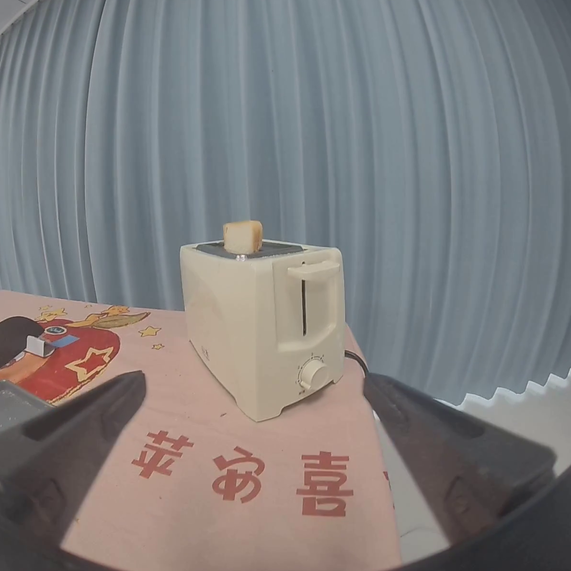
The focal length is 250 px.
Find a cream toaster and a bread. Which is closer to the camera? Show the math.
Cream toaster: pixel (264, 306), depth ≈ 20.3 cm
Bread: pixel (245, 234), depth ≈ 27.1 cm
Comparison: 20.3 < 27.1
Closer to the camera: cream toaster
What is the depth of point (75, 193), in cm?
105.6
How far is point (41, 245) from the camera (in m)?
1.237
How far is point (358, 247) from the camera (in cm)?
87.8
